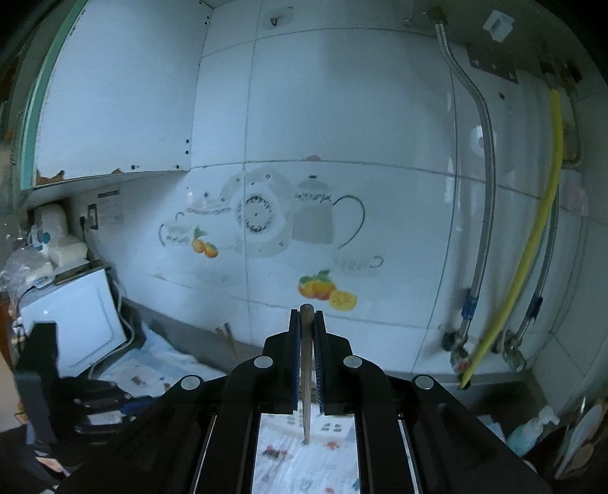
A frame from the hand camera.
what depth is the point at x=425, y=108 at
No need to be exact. 10 inches.
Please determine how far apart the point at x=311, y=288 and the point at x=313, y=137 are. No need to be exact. 9 inches.
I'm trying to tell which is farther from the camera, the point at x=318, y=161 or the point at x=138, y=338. The point at x=138, y=338.
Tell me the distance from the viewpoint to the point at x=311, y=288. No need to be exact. 15 inches.
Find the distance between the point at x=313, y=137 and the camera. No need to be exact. 12 inches.
